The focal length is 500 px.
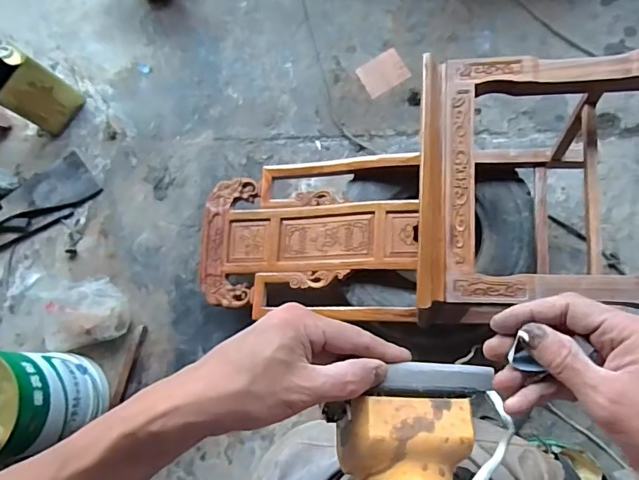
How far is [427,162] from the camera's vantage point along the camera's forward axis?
2.763 feet

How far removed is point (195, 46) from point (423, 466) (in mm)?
1584

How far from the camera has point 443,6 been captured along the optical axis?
1488 mm

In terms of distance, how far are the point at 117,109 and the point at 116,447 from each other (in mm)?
1586

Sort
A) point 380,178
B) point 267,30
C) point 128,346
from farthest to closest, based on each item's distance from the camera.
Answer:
point 267,30 > point 128,346 > point 380,178

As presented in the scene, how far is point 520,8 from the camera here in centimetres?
141.5

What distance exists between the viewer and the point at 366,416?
0.320 m

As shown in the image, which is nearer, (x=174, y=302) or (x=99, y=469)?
(x=99, y=469)

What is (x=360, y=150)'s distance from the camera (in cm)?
146.2

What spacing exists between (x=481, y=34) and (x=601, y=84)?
0.637m

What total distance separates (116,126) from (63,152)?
179 mm

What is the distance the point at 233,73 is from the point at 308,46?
241 millimetres

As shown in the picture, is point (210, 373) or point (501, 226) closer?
point (210, 373)

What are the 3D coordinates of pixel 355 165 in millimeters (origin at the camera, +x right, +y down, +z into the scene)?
(95, -184, 1277)

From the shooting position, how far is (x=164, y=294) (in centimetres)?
148.0

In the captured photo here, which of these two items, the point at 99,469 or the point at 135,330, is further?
the point at 135,330

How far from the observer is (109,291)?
1.464m

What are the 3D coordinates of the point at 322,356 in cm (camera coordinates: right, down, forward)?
(0.3, 7.9, 33.0)

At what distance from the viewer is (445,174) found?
0.832 metres

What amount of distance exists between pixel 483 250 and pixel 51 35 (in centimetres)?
152.9

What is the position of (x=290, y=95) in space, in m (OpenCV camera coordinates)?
(-0.081, -0.426, 1.549)

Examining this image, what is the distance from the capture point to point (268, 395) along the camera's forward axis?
290 millimetres

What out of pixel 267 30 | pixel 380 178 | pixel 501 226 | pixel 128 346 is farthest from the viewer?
pixel 267 30
